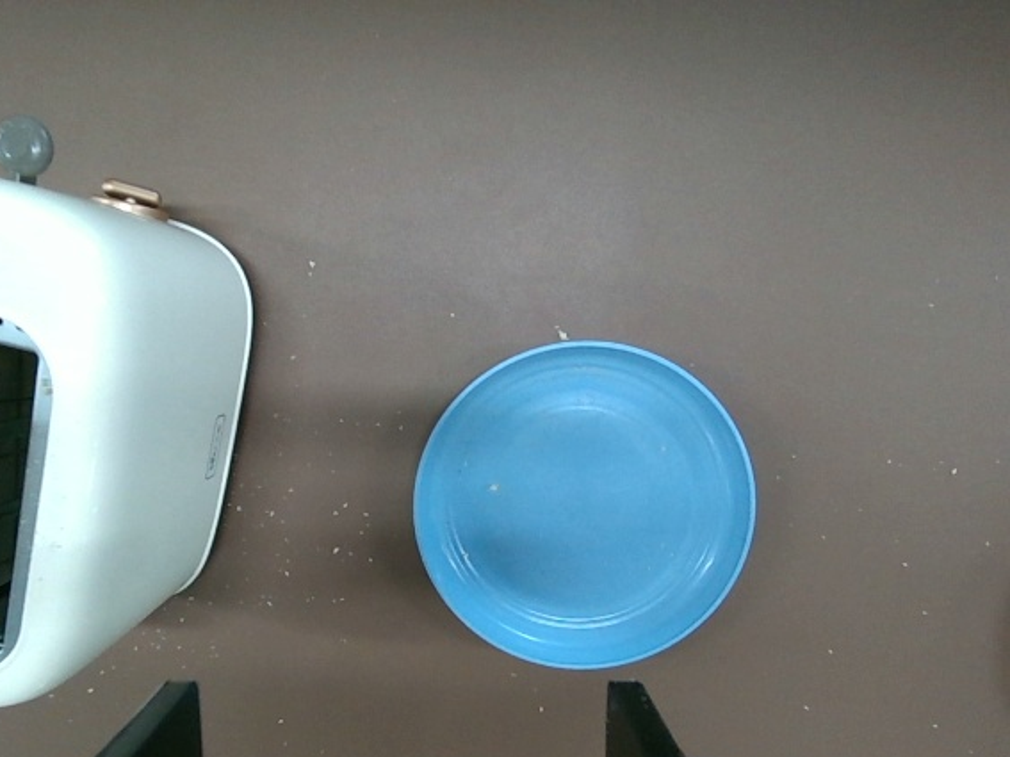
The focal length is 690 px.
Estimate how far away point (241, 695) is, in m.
0.46
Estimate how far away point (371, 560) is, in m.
0.44
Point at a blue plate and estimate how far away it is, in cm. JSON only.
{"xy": [588, 488], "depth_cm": 42.1}
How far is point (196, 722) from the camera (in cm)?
15.0
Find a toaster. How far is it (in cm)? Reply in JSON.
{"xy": [81, 328], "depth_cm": 26.4}
